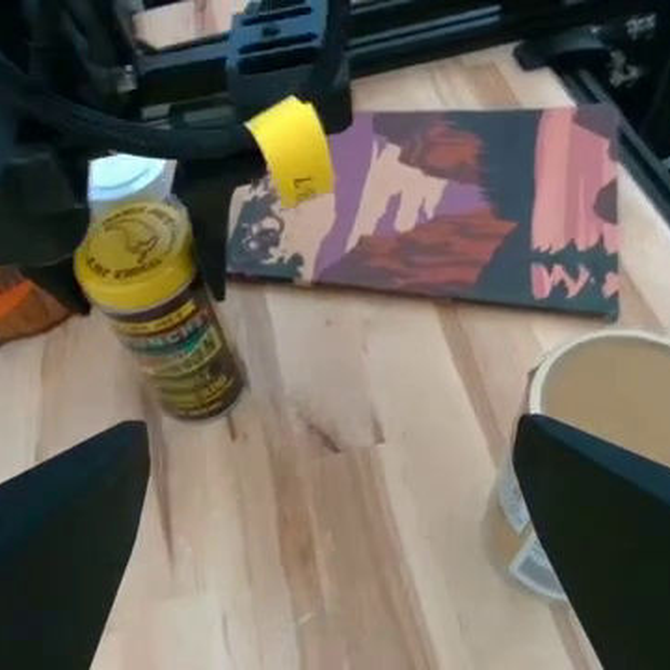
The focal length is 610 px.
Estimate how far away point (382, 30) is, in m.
0.466
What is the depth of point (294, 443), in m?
0.295
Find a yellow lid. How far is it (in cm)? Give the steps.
Pixel: (134, 261)
Endpoints: (75, 263), (190, 249)
Size in the image = √((190 − 75)² + (263 − 249)²) = 116 px
Physical size ≈ 4.5 cm
Distance = focal length × physical size / size in the image = 610 × 4.5 / 116 = 23.7 cm
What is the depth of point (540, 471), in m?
0.100
